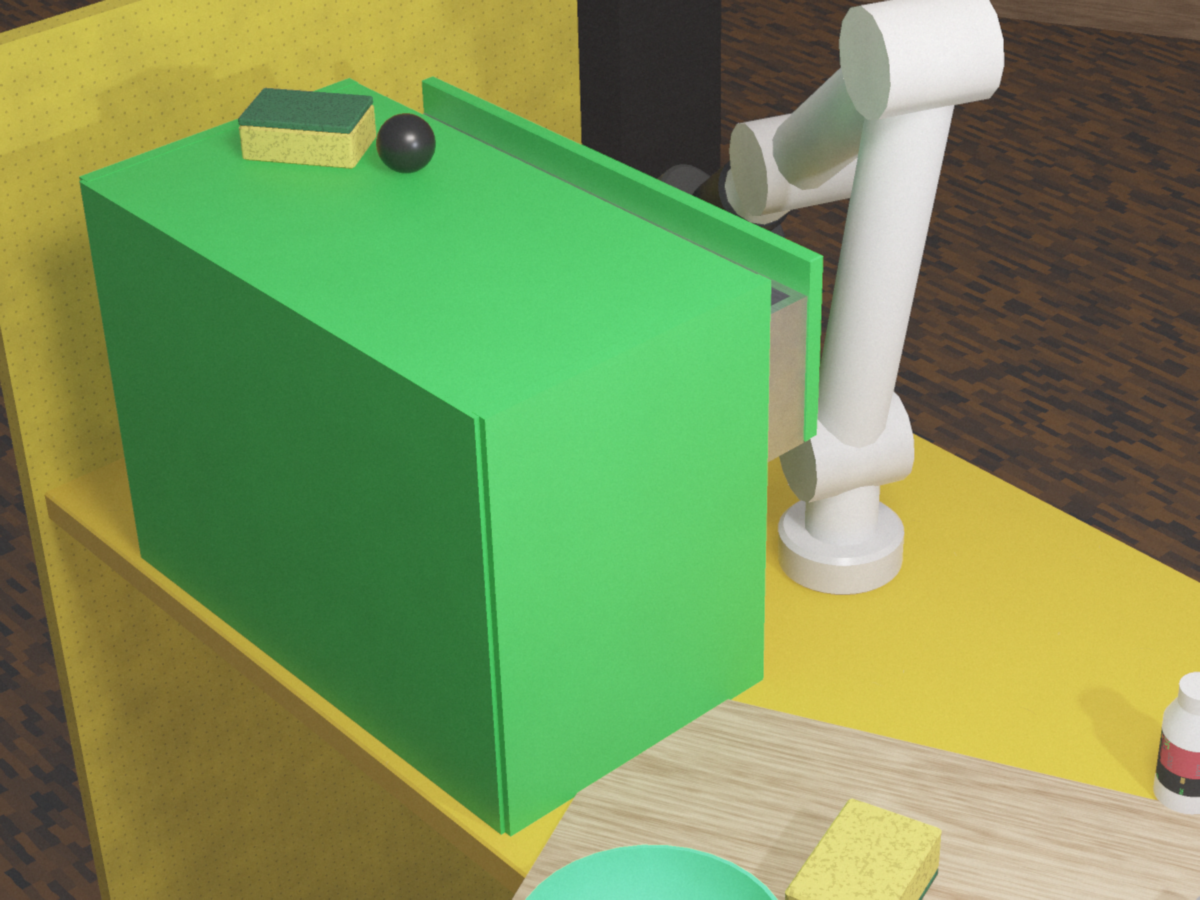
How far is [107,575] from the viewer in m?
2.001

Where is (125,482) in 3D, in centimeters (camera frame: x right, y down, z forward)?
(-39.7, 2.7, 192.9)

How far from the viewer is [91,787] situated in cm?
208.9

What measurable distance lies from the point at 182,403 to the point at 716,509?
1.319 feet

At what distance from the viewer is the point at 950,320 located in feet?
12.273

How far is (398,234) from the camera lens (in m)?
1.575

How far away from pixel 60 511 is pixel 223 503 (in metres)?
0.282

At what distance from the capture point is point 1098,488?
332.7 centimetres

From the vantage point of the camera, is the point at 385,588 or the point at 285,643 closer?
the point at 385,588

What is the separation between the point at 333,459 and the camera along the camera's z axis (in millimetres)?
1529

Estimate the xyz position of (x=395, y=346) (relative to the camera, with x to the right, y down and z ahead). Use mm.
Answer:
(-128, -65, 1448)

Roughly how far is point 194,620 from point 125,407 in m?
0.174

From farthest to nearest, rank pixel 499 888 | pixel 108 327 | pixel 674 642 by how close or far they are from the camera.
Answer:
pixel 499 888
pixel 108 327
pixel 674 642

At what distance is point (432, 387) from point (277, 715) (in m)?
0.885

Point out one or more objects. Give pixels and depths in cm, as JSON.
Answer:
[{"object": "ball", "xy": [406, 143], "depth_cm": 162.4}]

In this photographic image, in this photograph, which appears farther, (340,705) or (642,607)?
(340,705)

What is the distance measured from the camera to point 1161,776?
1555 millimetres

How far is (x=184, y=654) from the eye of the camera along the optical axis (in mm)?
2101
